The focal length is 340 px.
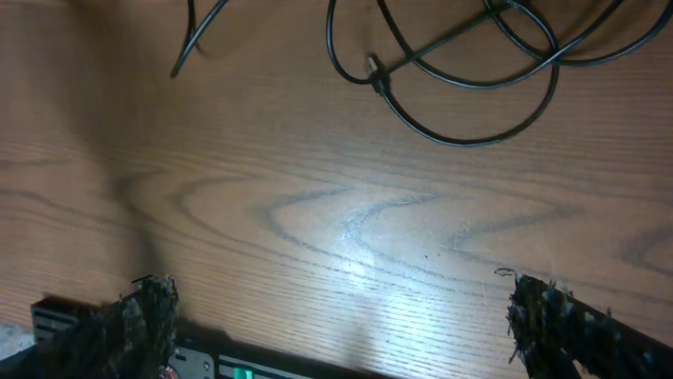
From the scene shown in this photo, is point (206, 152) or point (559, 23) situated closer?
point (559, 23)

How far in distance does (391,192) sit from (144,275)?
0.331 metres

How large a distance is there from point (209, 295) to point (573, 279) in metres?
0.376

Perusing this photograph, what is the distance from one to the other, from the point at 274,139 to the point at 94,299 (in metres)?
0.355

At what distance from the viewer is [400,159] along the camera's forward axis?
317 mm

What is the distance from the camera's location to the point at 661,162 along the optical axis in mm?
261

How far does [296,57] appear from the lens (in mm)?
327

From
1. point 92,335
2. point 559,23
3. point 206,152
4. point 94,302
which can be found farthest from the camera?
point 94,302

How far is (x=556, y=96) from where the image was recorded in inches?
10.75

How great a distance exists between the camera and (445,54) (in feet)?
0.953

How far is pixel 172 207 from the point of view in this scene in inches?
15.69

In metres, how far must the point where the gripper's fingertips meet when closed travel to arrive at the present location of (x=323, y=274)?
0.270

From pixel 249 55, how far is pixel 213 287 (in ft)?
0.869

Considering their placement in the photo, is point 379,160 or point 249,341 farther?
point 249,341

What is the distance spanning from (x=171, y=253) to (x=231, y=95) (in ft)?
0.672

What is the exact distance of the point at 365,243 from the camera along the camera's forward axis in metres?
0.340

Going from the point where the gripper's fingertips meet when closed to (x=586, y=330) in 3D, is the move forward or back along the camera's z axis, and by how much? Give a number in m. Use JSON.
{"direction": "back", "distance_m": 0.028}

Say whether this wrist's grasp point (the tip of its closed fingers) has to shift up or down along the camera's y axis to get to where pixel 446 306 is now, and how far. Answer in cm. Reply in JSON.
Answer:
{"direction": "down", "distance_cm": 8.0}

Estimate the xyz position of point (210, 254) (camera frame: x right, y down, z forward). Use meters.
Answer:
(-0.142, 0.077, 0.395)

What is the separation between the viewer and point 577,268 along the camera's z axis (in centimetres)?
29.0

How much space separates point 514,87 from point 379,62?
0.381ft

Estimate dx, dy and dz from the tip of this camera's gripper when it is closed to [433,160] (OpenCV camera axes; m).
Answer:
(0.091, -0.059, 0.214)

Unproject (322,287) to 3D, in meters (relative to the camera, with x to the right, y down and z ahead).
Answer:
(-0.012, 0.106, 0.362)

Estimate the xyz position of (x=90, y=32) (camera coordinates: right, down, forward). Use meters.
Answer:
(-0.279, -0.179, 0.388)

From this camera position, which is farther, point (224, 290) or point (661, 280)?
point (224, 290)

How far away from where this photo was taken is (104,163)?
0.416 m

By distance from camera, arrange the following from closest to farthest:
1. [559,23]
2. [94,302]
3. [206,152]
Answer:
[559,23], [206,152], [94,302]
